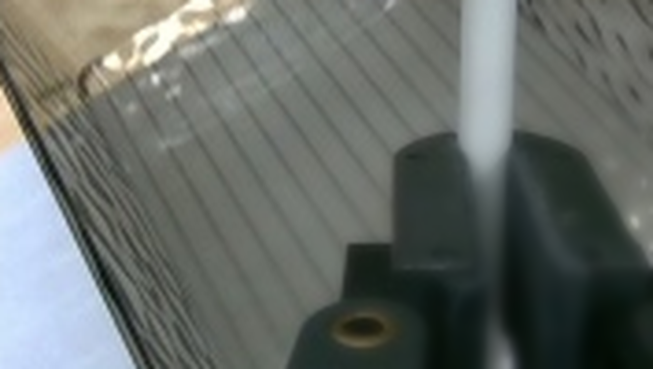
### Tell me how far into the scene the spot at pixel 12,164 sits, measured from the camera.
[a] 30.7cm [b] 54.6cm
[a]

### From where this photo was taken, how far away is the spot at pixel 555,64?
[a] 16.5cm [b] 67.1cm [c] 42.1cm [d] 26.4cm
[d]

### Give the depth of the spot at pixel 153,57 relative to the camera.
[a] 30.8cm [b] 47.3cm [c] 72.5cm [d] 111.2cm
[a]

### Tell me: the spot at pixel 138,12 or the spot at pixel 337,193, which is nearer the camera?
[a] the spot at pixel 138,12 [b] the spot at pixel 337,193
[b]

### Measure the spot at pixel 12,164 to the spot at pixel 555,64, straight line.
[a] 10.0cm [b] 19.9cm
[b]

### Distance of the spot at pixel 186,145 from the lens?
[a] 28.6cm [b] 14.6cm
[a]

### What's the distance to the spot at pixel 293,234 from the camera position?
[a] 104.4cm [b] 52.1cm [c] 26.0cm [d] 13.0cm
[c]

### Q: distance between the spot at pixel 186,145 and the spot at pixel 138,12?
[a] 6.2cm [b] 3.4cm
[a]

